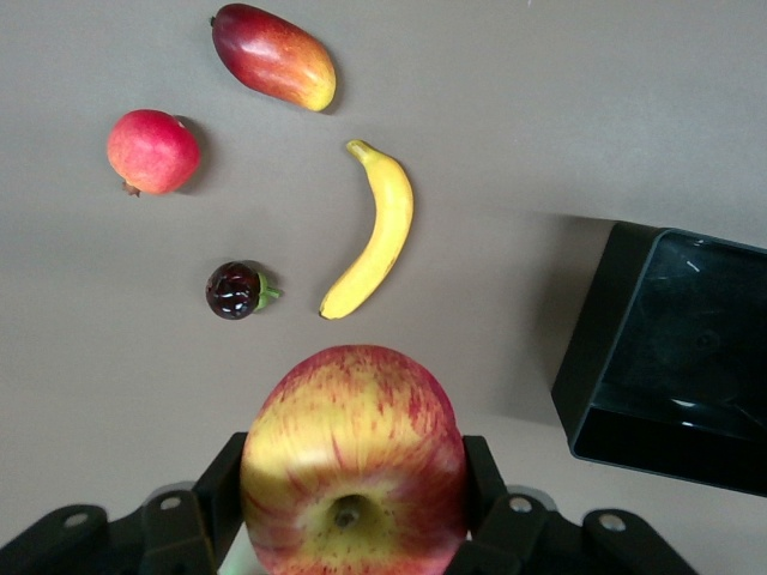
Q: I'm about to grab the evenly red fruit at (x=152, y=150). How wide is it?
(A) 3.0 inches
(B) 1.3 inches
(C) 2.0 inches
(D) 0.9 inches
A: (A) 3.0 inches
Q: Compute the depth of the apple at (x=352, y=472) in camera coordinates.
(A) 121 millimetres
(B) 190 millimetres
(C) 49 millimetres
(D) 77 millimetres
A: (A) 121 millimetres
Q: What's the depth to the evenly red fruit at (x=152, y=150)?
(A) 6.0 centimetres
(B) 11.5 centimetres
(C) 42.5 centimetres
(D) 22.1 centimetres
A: (C) 42.5 centimetres
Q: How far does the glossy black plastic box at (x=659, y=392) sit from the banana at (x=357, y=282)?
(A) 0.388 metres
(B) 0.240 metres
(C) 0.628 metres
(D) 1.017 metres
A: (A) 0.388 metres
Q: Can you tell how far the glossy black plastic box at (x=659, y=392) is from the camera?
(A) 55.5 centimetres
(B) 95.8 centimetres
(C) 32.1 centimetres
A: (A) 55.5 centimetres
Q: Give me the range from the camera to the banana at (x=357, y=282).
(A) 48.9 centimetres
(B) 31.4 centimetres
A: (A) 48.9 centimetres
